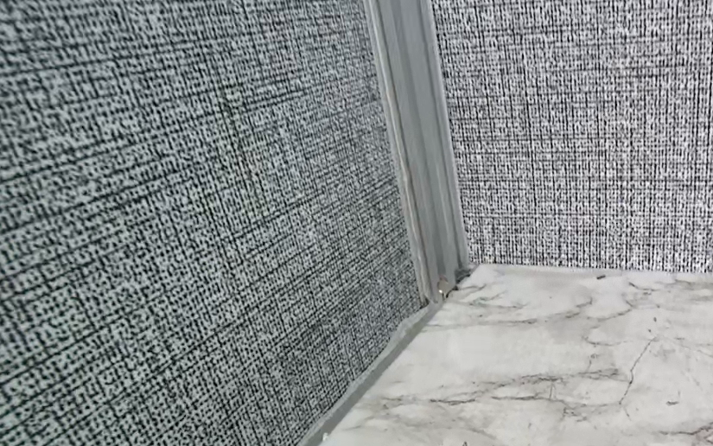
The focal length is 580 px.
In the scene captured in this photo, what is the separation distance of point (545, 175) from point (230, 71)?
268mm

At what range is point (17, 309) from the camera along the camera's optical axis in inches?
11.82

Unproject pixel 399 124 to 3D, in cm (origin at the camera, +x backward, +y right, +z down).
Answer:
(-52.1, 4.1, -7.6)

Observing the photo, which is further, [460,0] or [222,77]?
[460,0]

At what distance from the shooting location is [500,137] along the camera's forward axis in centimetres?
53.7

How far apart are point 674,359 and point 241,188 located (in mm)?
286

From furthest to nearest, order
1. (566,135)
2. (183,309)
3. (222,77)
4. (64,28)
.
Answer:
(566,135), (222,77), (183,309), (64,28)

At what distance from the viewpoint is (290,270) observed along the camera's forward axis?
1.394ft

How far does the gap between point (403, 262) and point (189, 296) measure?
0.201m

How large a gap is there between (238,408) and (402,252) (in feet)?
0.632

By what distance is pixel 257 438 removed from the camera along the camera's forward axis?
39.6cm

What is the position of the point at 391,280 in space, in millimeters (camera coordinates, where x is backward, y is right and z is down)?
(-506, 32, 46)

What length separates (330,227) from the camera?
0.460m

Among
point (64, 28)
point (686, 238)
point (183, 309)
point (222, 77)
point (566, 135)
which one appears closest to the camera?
point (64, 28)

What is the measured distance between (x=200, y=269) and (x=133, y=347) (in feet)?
0.177

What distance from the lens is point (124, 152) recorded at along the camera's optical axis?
1.139ft

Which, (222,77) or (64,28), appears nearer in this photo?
(64,28)

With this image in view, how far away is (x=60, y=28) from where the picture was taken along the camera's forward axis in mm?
327

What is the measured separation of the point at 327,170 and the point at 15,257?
20.6 centimetres

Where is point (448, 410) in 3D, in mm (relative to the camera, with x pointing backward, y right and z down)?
(-340, 54, 105)

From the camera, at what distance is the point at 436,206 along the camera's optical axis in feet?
1.810

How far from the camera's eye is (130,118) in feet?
1.151

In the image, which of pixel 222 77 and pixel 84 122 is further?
pixel 222 77
